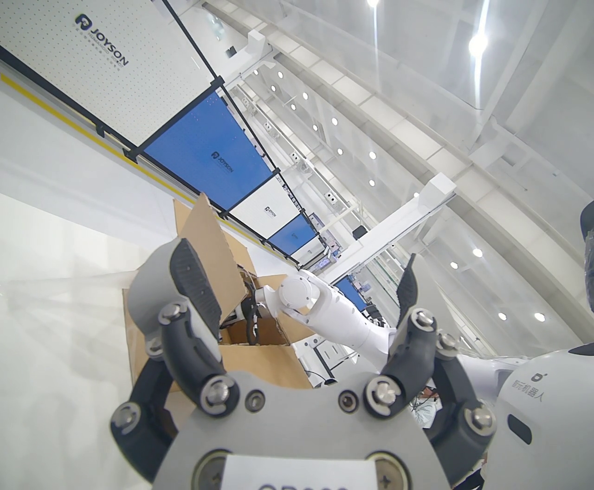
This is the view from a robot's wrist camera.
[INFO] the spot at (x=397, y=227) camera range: 309.2 in.
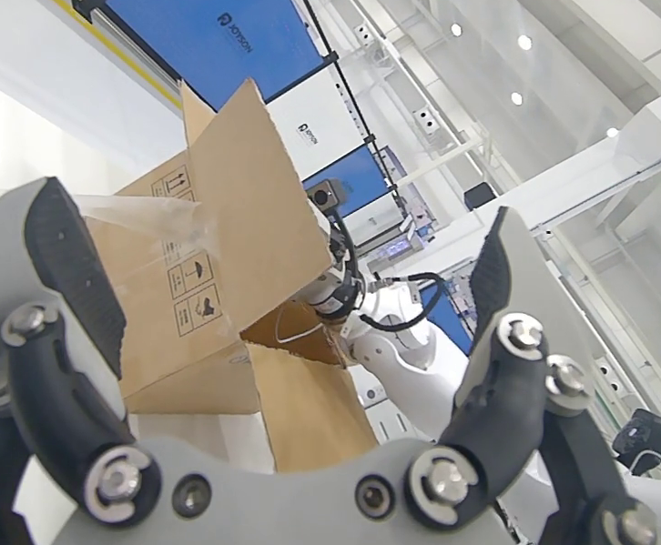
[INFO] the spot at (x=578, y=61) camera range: 316.5 in.
